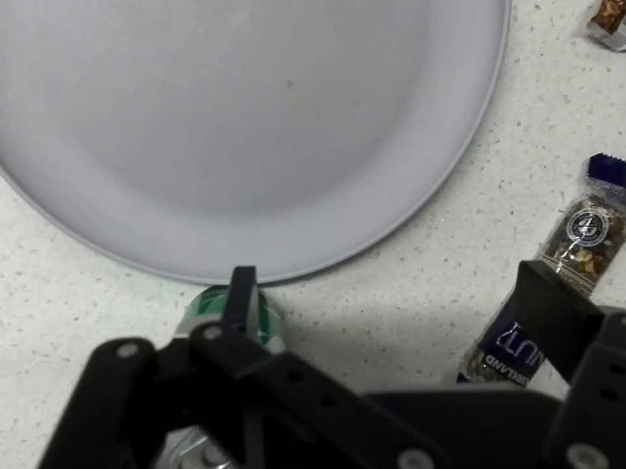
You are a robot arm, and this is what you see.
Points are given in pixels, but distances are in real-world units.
For the log: distance between the spot at (436, 113) and the spot at (523, 427)?
=> Roughly 0.191 m
Can you tell how far the spot at (66, 31) is from the camera?
=> Roughly 0.223 m
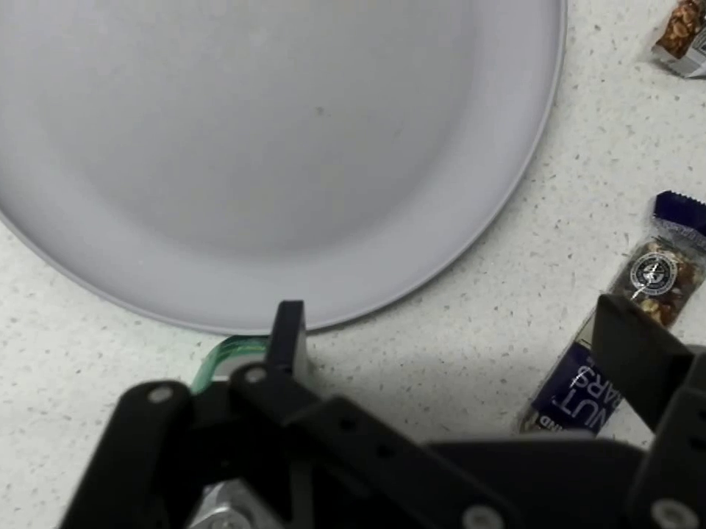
For the log: distance between the spot at (544, 25) and the spot at (593, 151)?
=> Roughly 0.064 m
Can you tell how far the spot at (626, 87) is from the camera?
=> Roughly 0.258 m
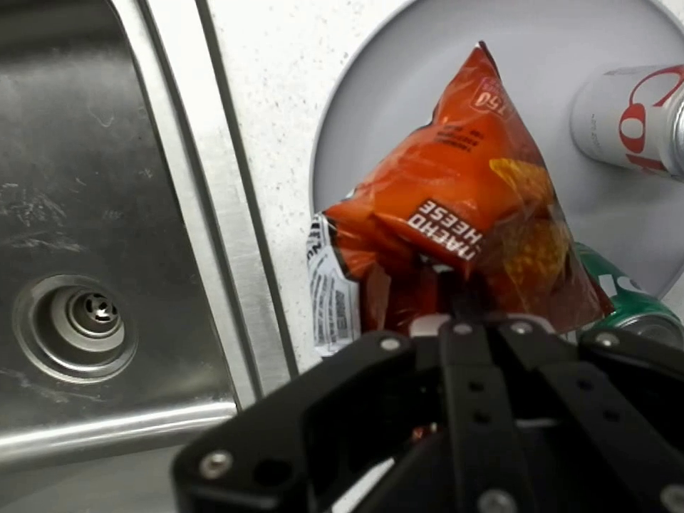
For the log: distance between the spot at (323, 182) and the spot at (450, 365)?
=> Roughly 0.240 m
Can you tell how far the spot at (323, 182) is from the camera?
=> Roughly 0.333 m
